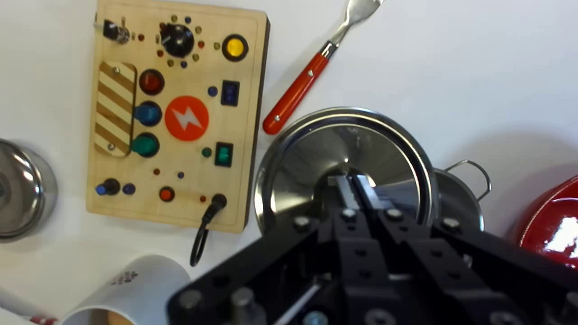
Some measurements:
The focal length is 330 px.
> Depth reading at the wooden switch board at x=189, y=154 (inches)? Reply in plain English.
12.0 inches from the camera.
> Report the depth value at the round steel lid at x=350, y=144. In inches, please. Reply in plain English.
About 7.6 inches from the camera.
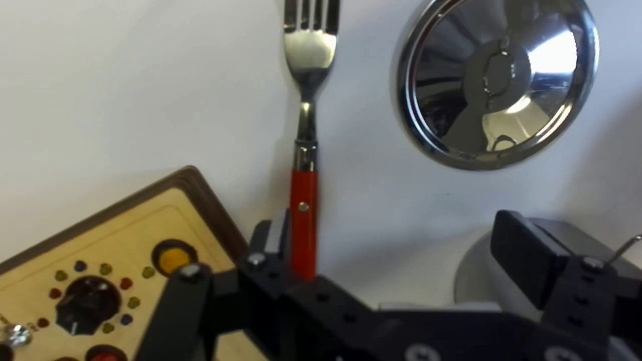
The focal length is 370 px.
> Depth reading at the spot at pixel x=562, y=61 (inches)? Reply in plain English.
7.2 inches from the camera.
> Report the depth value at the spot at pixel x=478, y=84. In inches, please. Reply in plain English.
About 7.3 inches from the camera.
